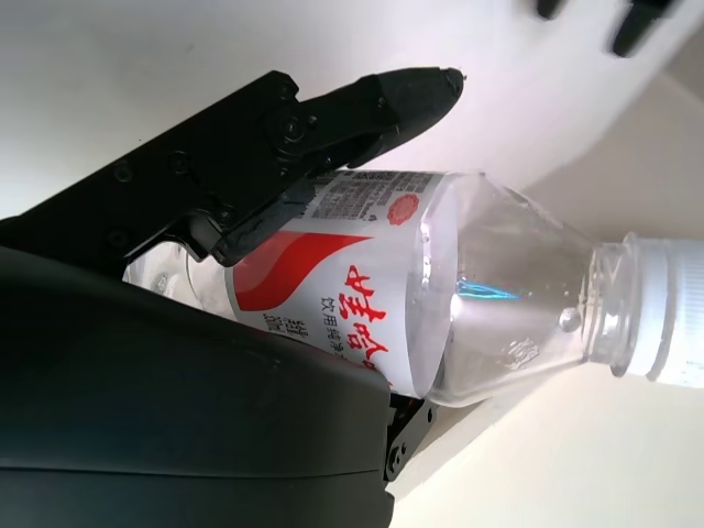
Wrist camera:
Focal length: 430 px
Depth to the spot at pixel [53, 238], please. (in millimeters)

63 mm

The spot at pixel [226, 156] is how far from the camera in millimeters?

75 mm

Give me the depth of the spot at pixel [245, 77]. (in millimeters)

224 mm

